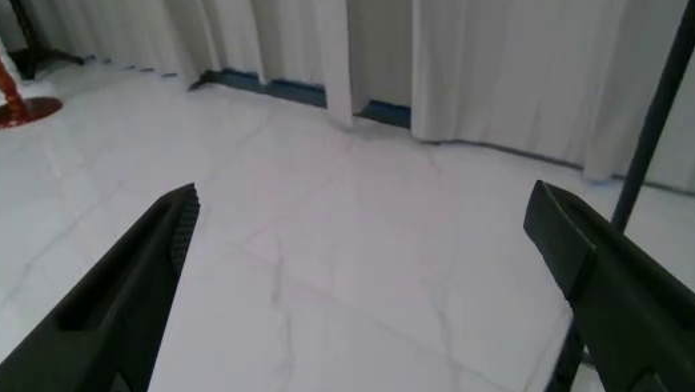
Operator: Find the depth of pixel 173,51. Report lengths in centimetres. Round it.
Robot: 210
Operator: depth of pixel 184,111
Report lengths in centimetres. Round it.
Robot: 208
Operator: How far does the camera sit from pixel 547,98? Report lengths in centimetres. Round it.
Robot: 147
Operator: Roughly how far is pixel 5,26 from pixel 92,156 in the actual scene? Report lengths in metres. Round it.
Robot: 1.77
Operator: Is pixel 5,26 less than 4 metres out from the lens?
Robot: yep
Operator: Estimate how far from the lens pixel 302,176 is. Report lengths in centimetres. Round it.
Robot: 154
